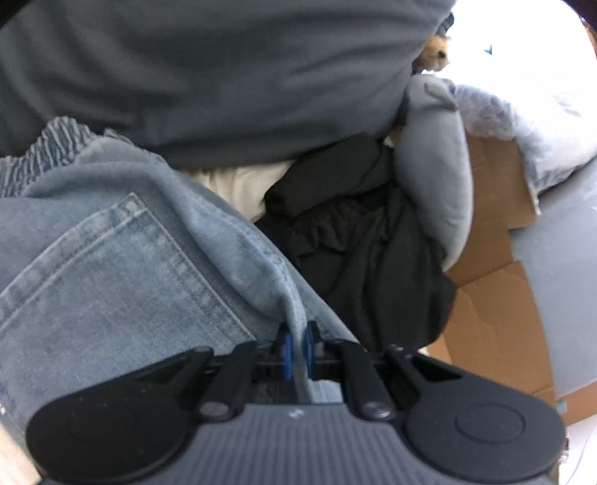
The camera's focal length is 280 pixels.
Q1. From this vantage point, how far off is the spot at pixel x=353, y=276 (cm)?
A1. Its depth is about 22.6 cm.

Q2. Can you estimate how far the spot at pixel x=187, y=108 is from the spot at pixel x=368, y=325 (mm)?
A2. I get 225 mm.

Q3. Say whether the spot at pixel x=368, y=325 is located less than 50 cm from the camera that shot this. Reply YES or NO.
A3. YES.

